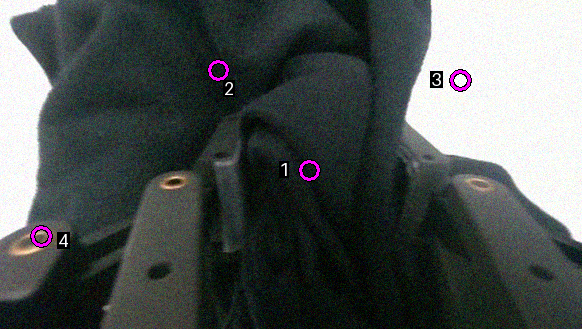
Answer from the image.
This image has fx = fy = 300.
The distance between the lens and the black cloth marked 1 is 8.0 cm.
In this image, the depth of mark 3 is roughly 15.4 cm.
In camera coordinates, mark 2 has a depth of 10.6 cm.
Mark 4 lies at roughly 6.1 cm from the camera.
